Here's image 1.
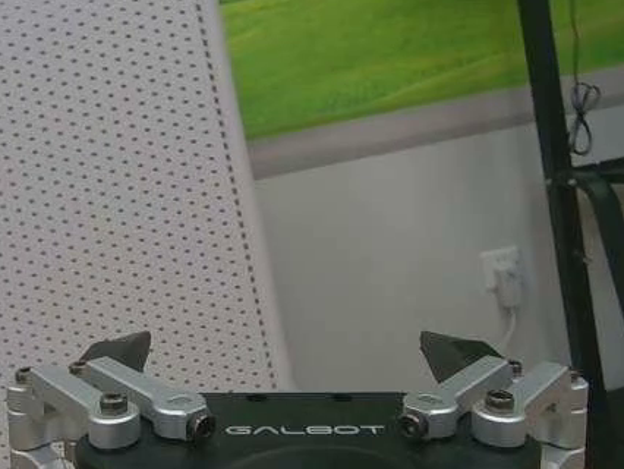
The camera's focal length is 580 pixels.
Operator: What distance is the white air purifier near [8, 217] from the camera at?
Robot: The depth of the white air purifier near [8, 217] is 660 mm.
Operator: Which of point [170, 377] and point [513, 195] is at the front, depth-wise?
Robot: Between point [170, 377] and point [513, 195], the one more in the foreground is point [170, 377].
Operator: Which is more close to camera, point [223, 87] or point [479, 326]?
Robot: Point [223, 87] and point [479, 326] differ in depth, and the closer of them is point [223, 87].
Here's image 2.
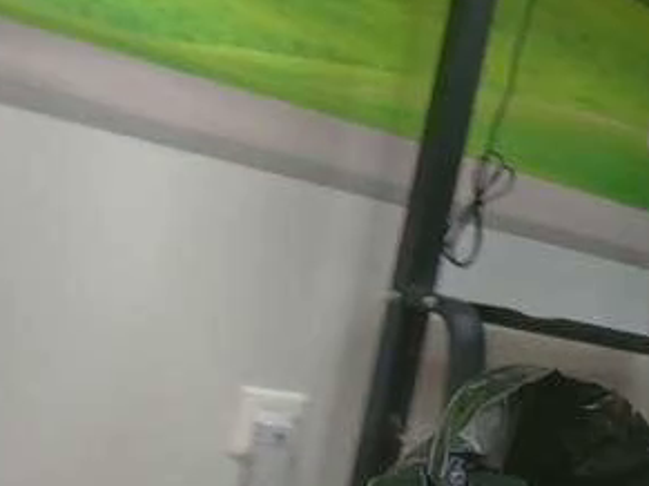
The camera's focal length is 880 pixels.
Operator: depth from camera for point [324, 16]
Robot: In camera coordinates, point [324, 16] has a depth of 1087 mm.
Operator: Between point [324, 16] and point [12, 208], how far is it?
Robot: The vector from point [12, 208] to point [324, 16] has a length of 427 mm.
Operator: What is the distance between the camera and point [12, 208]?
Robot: The camera sees point [12, 208] at a depth of 954 mm.
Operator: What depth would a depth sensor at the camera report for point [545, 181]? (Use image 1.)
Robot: The camera sees point [545, 181] at a depth of 1193 mm.
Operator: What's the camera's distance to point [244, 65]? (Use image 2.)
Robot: The estimated depth of point [244, 65] from the camera is 1049 mm.
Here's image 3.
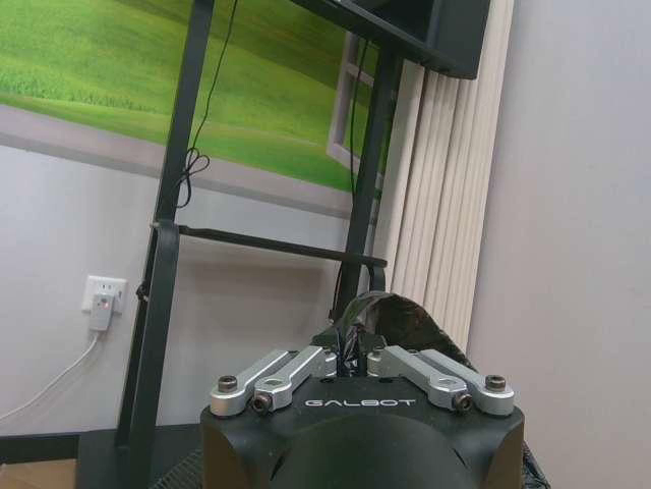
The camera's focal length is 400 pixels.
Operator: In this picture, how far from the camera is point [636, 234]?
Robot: Point [636, 234] sits 979 mm from the camera.
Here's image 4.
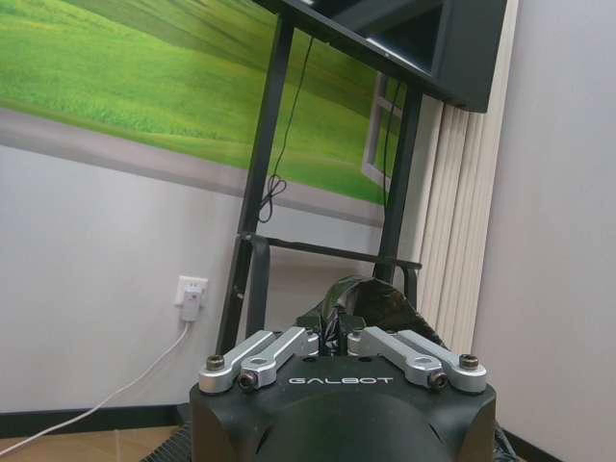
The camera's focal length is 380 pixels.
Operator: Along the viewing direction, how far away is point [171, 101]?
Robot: Relative to the camera, point [171, 101] sits at a depth of 1047 mm.
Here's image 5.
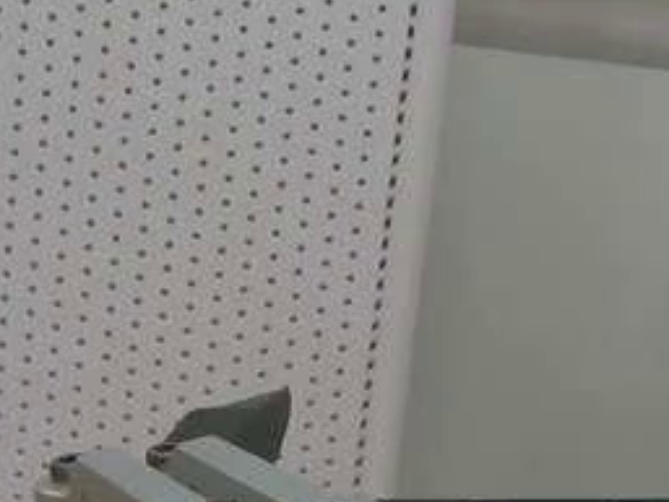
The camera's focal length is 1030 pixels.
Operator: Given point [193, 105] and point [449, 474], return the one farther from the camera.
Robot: As for point [193, 105] and point [449, 474], the farther away is point [449, 474].
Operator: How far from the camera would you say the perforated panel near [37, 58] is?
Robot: The camera is separated from the perforated panel near [37, 58] by 674 mm.
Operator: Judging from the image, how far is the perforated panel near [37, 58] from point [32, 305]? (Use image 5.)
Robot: In the real scene, the perforated panel near [37, 58] and point [32, 305] are separated by 162 mm, point to point.
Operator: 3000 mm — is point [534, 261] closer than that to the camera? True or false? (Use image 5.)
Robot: true
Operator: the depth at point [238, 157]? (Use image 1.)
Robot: Point [238, 157] appears at a camera distance of 697 mm.
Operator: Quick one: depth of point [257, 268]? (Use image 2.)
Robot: From the lens, point [257, 268] is about 1066 mm away.
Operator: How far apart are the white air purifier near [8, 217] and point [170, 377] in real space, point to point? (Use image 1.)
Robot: In the real scene, the white air purifier near [8, 217] and point [170, 377] are separated by 278 mm, point to point.
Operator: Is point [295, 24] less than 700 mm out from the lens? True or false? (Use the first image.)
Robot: false
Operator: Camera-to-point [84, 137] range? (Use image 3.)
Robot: Relative to the camera, point [84, 137] sits at a depth of 919 mm.
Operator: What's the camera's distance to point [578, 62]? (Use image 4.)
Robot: Looking through the camera, point [578, 62] is about 1332 mm away.
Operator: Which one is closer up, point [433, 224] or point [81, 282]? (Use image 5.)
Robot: In the depth comparison of point [433, 224] and point [81, 282], the closer one is point [81, 282].
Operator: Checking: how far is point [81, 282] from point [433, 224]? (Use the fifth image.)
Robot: Point [433, 224] lies at a distance from point [81, 282] of about 576 mm.
